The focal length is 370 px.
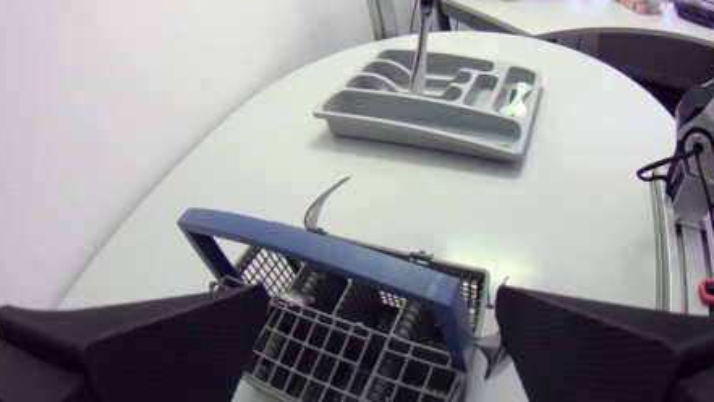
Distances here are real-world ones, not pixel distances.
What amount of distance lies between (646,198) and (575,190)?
0.374 feet

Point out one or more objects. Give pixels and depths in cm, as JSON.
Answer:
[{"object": "basket", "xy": [365, 373], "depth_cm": 25.3}]

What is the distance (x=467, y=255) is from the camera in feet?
1.382

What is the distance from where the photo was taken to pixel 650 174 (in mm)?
426

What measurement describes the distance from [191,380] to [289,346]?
0.218 metres

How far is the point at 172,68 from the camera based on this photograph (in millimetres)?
698

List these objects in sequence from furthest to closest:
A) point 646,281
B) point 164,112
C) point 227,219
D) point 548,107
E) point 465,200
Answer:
1. point 164,112
2. point 548,107
3. point 465,200
4. point 646,281
5. point 227,219

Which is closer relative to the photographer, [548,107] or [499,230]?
[499,230]

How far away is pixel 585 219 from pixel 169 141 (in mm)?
801

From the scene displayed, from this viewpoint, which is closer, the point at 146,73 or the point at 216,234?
the point at 216,234

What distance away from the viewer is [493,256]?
0.410m

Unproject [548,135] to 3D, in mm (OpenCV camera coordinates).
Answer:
(312, -108, 538)

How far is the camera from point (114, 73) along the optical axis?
1.896ft

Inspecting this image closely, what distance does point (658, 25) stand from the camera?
0.820 meters

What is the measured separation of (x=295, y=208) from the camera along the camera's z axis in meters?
0.551

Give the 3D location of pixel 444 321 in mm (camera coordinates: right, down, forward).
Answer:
(44, 62, 177)

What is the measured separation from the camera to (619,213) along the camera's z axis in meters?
0.399

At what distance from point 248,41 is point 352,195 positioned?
1.926 feet
